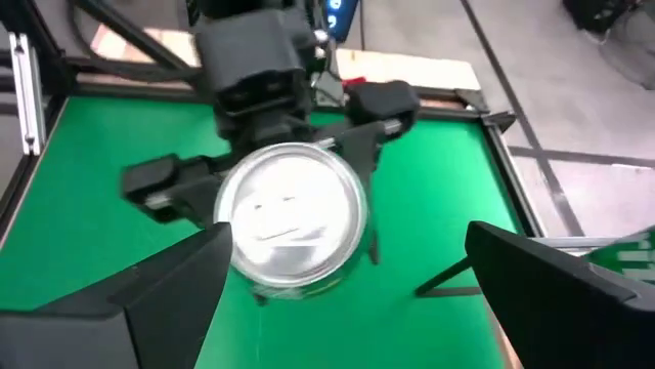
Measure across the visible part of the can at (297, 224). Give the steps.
Real span ≈ 6.0 cm
Opposite edges: (266, 146), (323, 290)
Span in the image = √((323 − 266)² + (290 − 146)²) = 155 px
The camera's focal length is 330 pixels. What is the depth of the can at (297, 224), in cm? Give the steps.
Depth = focal length × real span ÷ span in the image = 330 × 6.0 ÷ 155 = 12.8 cm
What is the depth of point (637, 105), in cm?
226.4
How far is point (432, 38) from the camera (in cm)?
226.9
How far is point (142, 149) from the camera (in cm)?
49.1
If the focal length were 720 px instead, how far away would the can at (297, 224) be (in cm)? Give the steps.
Depth = focal length × real span ÷ span in the image = 720 × 6.0 ÷ 155 = 27.9 cm
